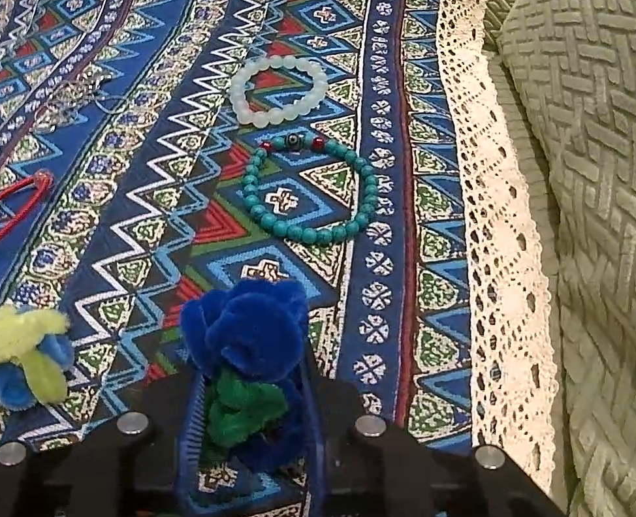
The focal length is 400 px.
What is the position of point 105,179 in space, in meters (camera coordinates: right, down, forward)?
(-0.096, -0.037, 0.163)

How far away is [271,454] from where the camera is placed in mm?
106

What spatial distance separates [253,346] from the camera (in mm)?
92

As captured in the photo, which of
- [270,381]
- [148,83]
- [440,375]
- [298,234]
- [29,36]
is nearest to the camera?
[270,381]

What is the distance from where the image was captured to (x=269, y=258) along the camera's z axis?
150mm

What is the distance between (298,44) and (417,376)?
0.724 feet

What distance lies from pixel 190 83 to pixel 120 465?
0.206 m

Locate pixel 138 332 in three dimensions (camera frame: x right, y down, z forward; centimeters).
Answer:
(-6.1, 2.6, 12.6)

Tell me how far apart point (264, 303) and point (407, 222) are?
0.095 meters

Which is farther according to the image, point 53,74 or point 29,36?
point 29,36

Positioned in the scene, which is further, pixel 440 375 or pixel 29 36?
pixel 29 36

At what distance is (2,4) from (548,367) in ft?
1.573

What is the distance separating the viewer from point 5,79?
0.671 ft

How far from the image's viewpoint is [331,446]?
7.3cm

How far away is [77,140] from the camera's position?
175 mm

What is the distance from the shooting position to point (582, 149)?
5.72 inches

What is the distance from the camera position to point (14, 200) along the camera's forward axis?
150 millimetres
